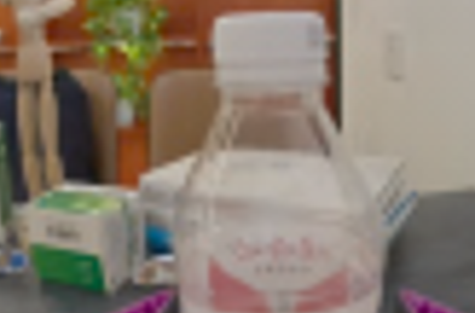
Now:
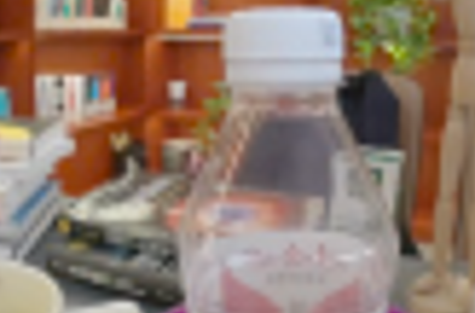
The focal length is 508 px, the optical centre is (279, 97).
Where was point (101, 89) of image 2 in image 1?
out of view
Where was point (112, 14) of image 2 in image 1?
out of view
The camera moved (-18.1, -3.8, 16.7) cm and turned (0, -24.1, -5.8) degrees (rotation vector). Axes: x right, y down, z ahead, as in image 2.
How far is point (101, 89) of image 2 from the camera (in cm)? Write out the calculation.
In image 1: out of view, so can't triangulate
Depth ~ 241.6 cm
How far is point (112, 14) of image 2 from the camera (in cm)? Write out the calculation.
In image 1: out of view, so can't triangulate
Depth ~ 242.9 cm
